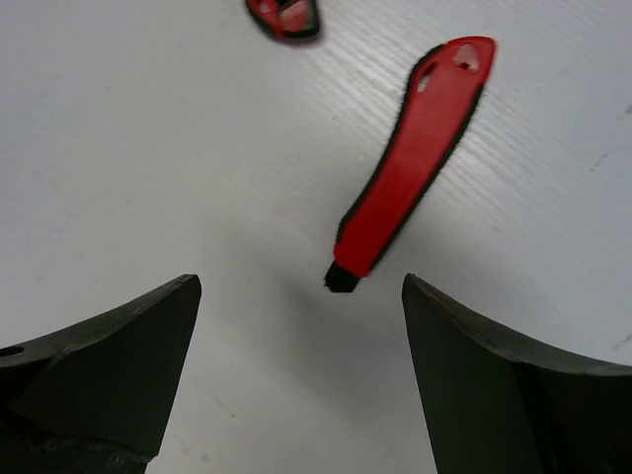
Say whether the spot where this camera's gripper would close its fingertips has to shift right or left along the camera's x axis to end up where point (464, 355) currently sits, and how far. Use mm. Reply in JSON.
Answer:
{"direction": "right", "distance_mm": 41}

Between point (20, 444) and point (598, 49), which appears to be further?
point (598, 49)

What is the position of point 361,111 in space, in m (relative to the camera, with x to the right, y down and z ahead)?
(0.027, -0.077, 0.225)

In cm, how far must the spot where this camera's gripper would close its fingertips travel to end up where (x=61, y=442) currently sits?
9.1

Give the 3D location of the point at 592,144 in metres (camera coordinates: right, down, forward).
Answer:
(0.147, -0.053, 0.204)

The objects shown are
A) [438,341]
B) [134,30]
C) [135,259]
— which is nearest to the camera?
[438,341]

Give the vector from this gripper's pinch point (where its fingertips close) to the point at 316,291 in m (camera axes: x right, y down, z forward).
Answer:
(0.006, 0.015, 0.103)

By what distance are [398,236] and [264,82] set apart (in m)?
0.124

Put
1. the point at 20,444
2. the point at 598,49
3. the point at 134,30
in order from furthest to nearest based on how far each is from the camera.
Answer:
the point at 134,30 > the point at 598,49 > the point at 20,444

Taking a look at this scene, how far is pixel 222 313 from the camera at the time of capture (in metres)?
0.269

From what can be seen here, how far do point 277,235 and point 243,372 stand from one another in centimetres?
10.4

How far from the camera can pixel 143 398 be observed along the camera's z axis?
0.103 m

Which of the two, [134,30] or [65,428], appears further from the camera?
[134,30]

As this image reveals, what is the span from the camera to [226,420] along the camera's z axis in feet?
0.938

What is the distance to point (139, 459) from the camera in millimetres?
101

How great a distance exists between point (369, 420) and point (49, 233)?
26.9 centimetres

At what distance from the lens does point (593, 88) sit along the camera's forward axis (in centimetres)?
20.0

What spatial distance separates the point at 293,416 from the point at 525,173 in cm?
21.7

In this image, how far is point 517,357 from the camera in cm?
7.4

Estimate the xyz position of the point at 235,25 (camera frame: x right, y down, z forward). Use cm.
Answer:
(-4.9, -13.1, 23.1)

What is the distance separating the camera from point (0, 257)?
0.986 ft

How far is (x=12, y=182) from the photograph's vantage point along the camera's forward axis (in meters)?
0.285

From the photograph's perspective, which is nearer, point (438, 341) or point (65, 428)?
point (65, 428)

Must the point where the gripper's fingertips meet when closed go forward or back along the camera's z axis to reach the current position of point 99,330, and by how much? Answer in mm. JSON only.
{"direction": "back", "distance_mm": 60}

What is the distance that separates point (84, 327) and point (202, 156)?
0.584ft

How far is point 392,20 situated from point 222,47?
10.2cm

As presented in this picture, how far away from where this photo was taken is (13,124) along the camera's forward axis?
0.905 feet
